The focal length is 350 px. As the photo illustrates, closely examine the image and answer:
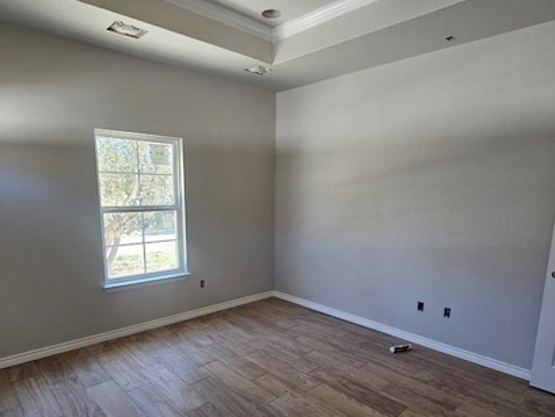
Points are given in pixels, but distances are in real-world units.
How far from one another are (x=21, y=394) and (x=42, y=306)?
0.78m

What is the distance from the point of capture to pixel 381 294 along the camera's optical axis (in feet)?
12.1

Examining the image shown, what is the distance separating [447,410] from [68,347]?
3227 mm

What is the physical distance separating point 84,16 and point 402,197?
3.03 metres

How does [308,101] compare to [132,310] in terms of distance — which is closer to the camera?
[132,310]

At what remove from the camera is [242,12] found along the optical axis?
328cm

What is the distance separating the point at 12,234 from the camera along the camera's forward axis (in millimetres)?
2835

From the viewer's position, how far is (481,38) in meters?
3.03

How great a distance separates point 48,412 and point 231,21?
338 cm

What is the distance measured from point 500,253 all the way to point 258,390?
7.43 feet

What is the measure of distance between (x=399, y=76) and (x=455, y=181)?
3.77 ft

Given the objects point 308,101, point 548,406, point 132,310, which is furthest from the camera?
point 308,101

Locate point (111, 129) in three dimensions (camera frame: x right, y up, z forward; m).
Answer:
(-1.54, 0.70, 3.39)

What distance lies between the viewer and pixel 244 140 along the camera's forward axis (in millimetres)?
4490

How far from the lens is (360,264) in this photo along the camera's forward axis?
3.88 m

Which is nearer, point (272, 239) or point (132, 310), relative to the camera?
point (132, 310)

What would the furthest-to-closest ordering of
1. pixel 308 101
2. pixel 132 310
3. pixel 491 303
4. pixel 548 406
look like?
pixel 308 101
pixel 132 310
pixel 491 303
pixel 548 406

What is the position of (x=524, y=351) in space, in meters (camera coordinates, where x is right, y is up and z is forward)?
(2.01, -1.17, 2.74)

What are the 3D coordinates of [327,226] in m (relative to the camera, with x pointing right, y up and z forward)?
(0.60, -0.24, 4.23)

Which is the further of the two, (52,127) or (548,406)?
(52,127)

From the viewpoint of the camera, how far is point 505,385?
2635 mm

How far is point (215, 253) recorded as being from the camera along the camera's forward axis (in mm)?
4241

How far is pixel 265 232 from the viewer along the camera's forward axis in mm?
4789
